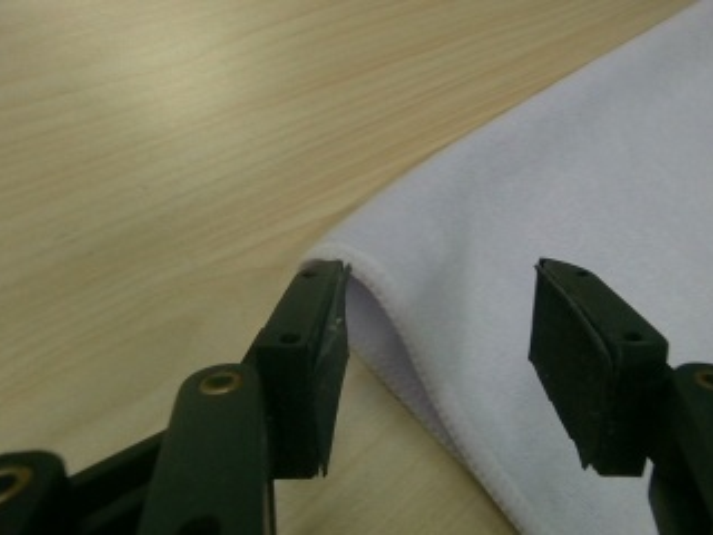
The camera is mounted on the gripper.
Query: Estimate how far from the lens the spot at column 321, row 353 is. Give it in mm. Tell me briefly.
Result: Measured from the camera, the spot at column 321, row 353 is 82 millimeters away.
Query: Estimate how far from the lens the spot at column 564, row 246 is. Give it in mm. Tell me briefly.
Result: Measured from the camera, the spot at column 564, row 246 is 179 millimeters away.
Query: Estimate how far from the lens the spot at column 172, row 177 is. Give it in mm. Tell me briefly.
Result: Measured from the camera, the spot at column 172, row 177 is 182 millimeters away.
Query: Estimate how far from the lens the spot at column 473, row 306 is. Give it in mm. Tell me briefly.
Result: Measured from the camera, the spot at column 473, row 306 is 159 millimeters away.
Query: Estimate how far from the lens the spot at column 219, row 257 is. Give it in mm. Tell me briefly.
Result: Measured from the camera, the spot at column 219, row 257 is 167 millimeters away.
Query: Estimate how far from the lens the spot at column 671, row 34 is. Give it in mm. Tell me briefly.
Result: Measured from the camera, the spot at column 671, row 34 is 250 millimeters away.
